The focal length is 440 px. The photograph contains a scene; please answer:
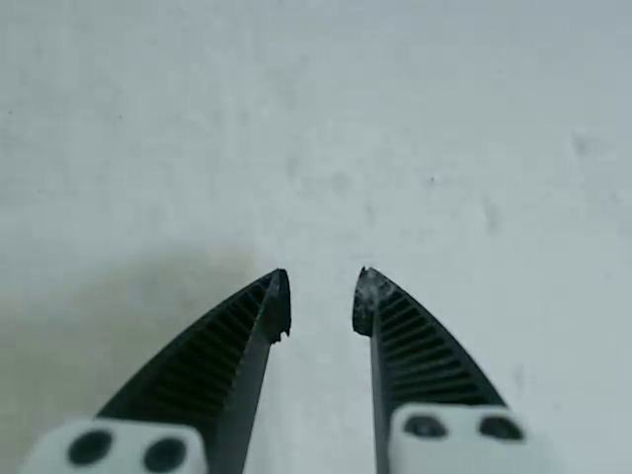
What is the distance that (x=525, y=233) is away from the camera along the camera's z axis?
0.700 ft

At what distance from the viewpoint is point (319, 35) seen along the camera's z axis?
0.671ft

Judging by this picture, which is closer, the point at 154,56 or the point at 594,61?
the point at 154,56

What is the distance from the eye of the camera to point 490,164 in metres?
0.22

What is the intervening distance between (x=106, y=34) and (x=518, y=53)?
0.20m

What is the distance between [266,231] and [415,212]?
0.220ft

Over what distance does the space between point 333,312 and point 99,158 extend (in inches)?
4.26

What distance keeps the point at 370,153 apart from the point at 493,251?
0.07 meters

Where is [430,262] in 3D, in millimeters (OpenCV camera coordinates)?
(47, 11, 197)

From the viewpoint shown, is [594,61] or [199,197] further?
[594,61]

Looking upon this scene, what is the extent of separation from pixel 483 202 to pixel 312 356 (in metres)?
0.11

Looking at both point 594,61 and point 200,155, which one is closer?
point 200,155

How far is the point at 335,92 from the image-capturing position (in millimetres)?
202

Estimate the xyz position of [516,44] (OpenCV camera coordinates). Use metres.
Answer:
(0.102, -0.102, 0.237)

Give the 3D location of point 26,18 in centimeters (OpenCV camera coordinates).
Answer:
(-11.5, -8.5, 17.1)

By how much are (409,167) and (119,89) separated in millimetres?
126

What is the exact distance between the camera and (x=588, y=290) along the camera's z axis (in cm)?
22.0

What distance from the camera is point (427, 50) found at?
22.0 centimetres

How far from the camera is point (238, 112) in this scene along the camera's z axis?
7.39 inches

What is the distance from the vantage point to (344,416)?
0.571ft

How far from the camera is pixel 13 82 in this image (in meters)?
0.17
